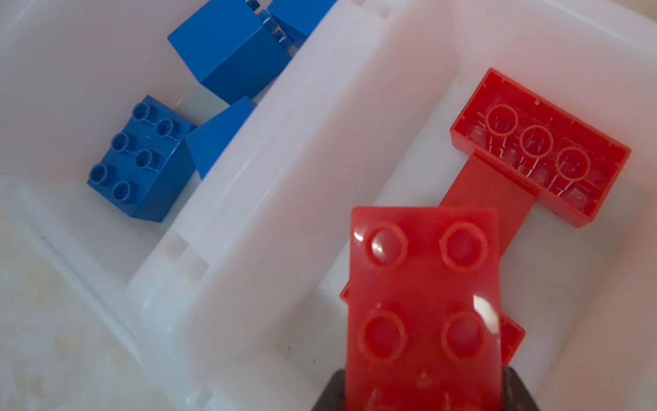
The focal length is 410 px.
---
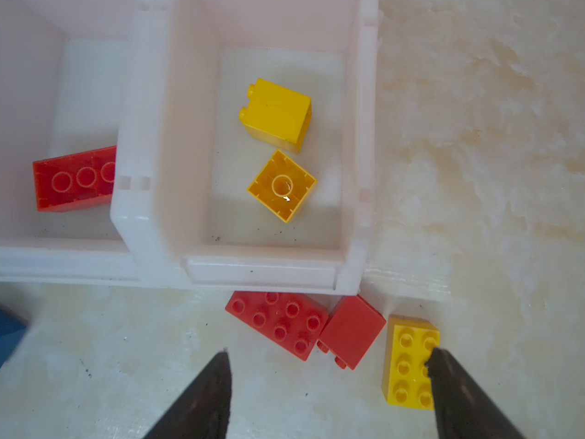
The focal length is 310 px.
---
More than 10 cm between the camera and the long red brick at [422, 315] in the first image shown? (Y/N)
N.
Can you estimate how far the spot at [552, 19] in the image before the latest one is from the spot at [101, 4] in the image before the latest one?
Around 18.7 cm.
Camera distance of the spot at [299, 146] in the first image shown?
Around 12.9 cm.
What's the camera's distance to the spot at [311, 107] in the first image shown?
Around 13.0 cm.
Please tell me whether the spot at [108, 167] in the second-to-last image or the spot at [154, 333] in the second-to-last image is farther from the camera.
The spot at [108, 167] in the second-to-last image.
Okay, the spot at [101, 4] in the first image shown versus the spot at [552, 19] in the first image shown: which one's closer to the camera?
The spot at [552, 19] in the first image shown.
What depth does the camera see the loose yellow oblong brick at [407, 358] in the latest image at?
Around 20.8 cm.
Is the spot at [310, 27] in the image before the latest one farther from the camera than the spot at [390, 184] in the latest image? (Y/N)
N.
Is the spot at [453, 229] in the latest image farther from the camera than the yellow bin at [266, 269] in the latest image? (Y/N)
Y.
